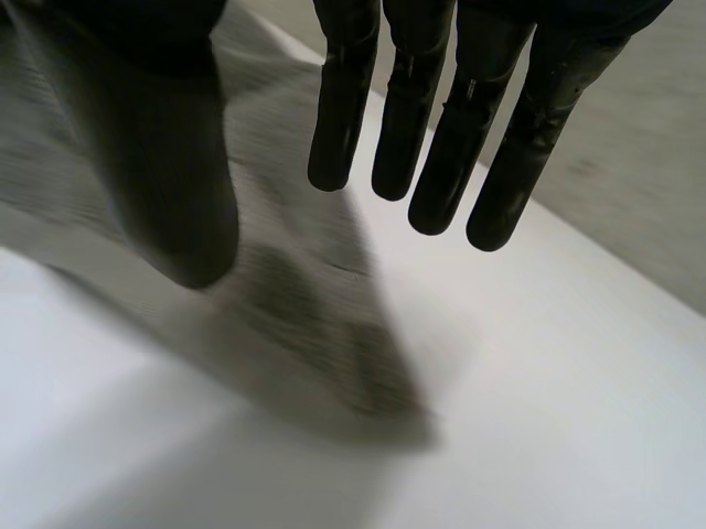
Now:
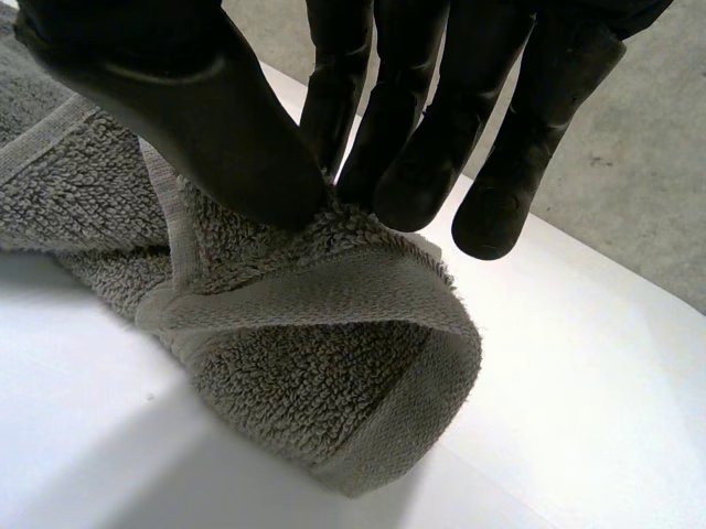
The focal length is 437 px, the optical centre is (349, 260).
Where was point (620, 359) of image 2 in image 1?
out of view
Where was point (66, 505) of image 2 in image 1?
out of view
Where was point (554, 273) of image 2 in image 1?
[705, 386]
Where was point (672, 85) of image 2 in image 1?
out of view
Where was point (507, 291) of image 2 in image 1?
[659, 419]
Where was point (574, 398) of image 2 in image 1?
out of view
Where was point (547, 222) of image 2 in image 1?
[678, 299]
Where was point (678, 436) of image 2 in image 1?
out of view
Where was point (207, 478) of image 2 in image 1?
out of view
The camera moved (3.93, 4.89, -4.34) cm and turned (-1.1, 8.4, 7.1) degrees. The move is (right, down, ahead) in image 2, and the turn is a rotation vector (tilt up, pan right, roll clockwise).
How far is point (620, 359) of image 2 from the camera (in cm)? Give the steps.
Same point in image 1: out of view, so can't triangulate
Depth ≈ 32.6 cm
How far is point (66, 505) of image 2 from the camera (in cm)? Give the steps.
Same point in image 1: out of view, so can't triangulate
Depth ≈ 11.2 cm
